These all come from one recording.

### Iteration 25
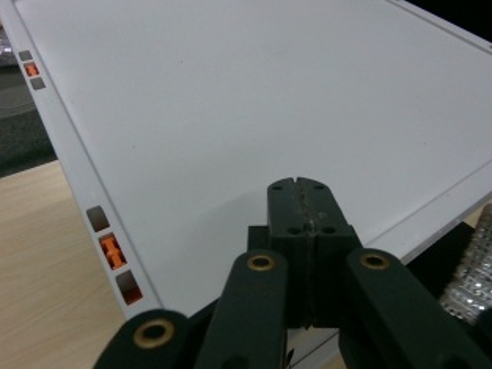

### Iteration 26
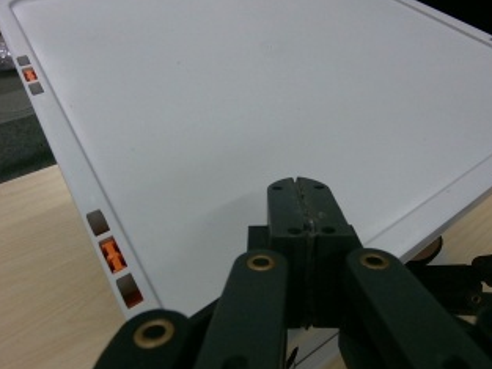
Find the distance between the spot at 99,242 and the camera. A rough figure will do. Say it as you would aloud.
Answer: ten centimetres
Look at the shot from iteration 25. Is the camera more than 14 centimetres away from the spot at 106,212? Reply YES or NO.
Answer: NO
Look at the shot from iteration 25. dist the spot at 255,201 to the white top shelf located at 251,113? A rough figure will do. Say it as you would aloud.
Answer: six centimetres
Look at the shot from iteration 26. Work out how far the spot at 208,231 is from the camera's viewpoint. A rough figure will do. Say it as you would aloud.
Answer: eleven centimetres
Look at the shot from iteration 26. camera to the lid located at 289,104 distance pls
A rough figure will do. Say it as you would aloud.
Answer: seventeen centimetres
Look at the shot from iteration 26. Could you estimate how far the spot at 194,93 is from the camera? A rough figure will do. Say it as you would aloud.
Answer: seventeen centimetres
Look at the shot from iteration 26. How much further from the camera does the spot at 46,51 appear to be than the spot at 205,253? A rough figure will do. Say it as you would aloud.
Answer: nine centimetres
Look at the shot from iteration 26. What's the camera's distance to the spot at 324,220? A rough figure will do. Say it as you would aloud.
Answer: eight centimetres
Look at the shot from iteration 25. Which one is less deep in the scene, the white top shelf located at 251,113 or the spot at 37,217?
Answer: the white top shelf located at 251,113
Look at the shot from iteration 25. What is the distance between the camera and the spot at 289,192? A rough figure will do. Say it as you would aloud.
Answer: nine centimetres
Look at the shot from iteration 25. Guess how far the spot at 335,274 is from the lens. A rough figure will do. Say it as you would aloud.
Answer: eight centimetres
